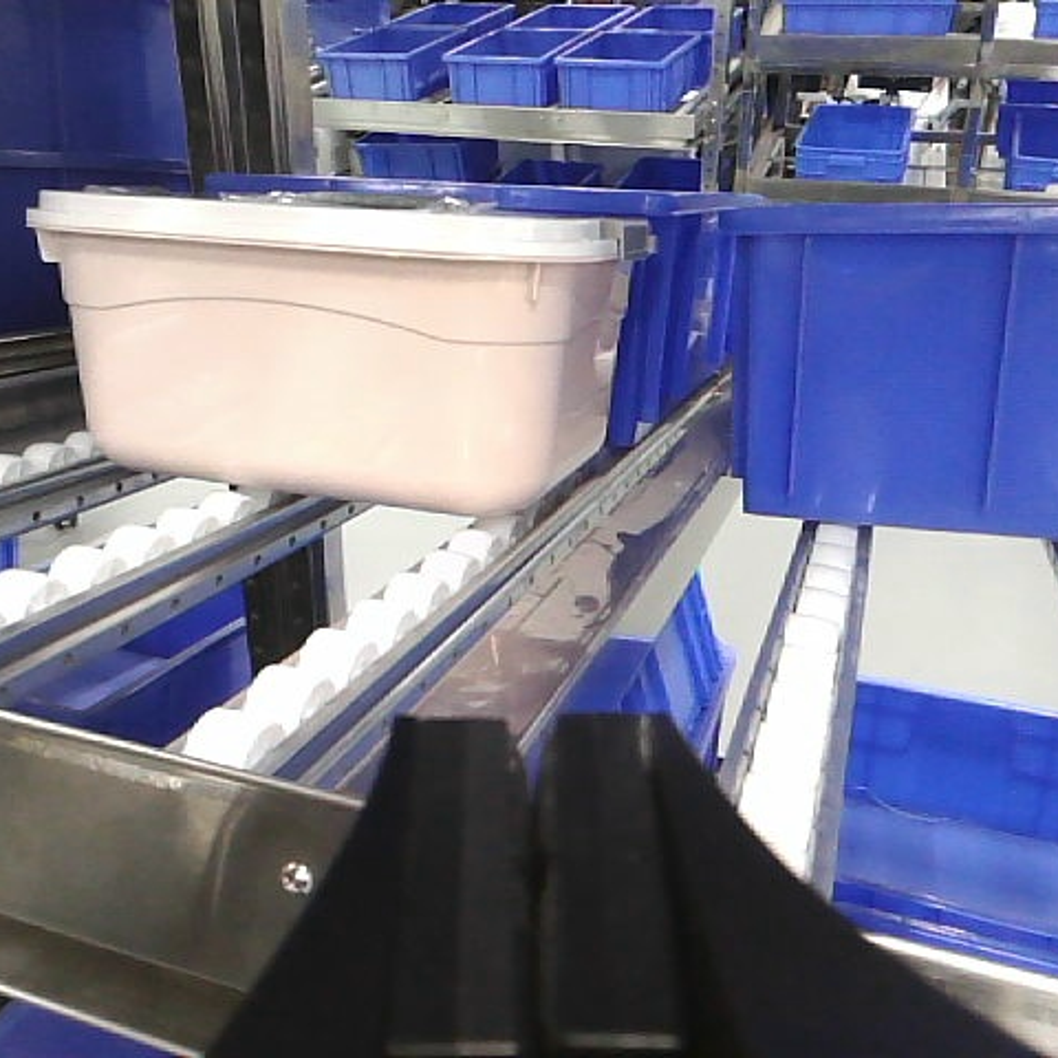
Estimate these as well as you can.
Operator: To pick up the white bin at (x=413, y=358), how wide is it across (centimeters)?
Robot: 14.9 centimeters
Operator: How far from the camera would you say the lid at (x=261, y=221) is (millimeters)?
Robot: 520 millimeters
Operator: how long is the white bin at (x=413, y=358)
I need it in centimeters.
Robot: 29.1 centimeters
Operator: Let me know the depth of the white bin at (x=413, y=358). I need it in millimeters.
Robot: 530 millimeters
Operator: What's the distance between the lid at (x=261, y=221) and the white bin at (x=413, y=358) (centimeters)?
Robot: 9.5 centimeters
